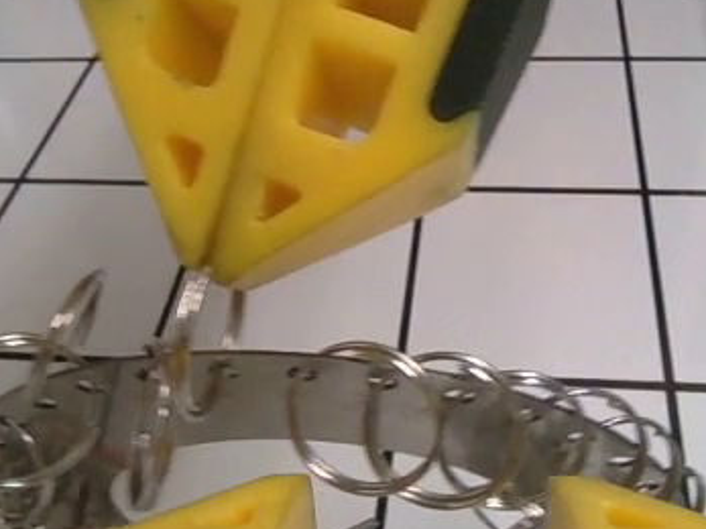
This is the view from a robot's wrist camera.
The straight-line distance between the surface at (591, 353) and the surface at (493, 328) is 0.038 m.
Relative to the camera, the surface at (493, 328) is deeper than the surface at (108, 9) by 0.220 m.
Looking through the camera, the surface at (548, 353) is about 0.303 m away.
The estimated depth of the surface at (350, 517) from the camera is 0.274 m.
